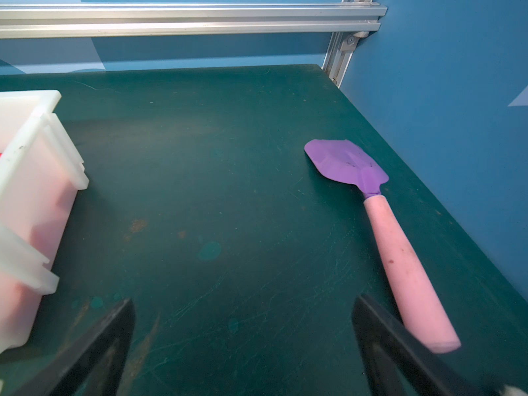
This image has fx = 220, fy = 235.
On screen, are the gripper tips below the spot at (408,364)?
No.
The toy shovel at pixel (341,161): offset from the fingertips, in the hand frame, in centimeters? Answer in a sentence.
It needs 11.2 cm to the right, 0.2 cm up and 15.1 cm forward.
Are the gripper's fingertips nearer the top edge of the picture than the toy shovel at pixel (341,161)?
No.
